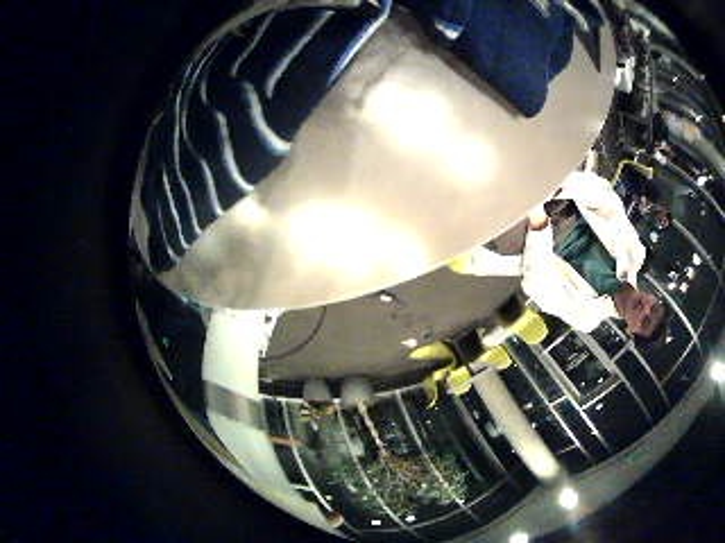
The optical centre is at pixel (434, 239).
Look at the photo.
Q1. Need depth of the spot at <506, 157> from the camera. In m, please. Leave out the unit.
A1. 0.12

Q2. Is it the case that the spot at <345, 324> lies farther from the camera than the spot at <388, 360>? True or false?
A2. False

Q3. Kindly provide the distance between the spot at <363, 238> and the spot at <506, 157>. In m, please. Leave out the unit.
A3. 0.13

